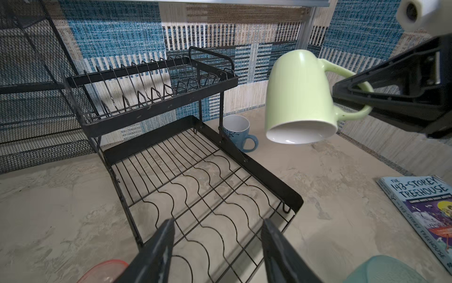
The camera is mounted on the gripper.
Q: Compared with the jaws, is the dish rack @ (268, 176) on the left or the right?
A: right
Q: Is the gripper going to be short of the dish rack @ (268, 176) even after moving 60 cm in the direction it points?
A: nope
